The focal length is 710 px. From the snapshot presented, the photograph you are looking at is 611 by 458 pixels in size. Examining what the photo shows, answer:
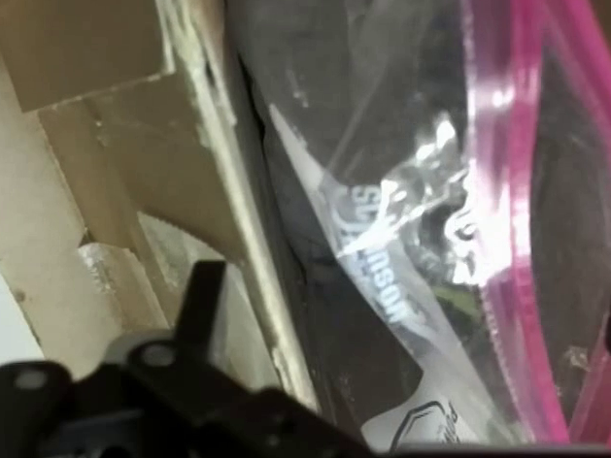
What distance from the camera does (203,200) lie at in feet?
0.528

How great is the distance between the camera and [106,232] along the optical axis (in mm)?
225

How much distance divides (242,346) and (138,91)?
0.070 metres

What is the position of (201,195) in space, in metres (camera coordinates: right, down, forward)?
(-0.024, -0.008, 0.161)

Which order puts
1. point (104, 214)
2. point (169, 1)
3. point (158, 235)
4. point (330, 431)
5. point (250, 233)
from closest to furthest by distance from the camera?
point (330, 431)
point (169, 1)
point (250, 233)
point (158, 235)
point (104, 214)

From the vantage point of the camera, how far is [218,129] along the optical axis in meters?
0.143

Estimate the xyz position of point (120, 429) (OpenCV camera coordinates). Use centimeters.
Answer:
(-2.9, 3.1, 11.2)

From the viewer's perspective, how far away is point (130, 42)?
138 mm

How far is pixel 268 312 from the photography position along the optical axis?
6.56 inches

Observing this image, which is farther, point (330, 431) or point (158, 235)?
point (158, 235)

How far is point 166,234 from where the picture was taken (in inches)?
7.35

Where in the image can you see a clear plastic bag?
(511, 151)

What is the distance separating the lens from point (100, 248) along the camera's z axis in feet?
0.783

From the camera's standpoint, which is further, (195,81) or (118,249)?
(118,249)

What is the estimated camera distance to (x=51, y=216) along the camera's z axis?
0.229 meters

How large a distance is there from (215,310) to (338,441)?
1.96 inches

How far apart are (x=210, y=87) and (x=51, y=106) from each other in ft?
0.230
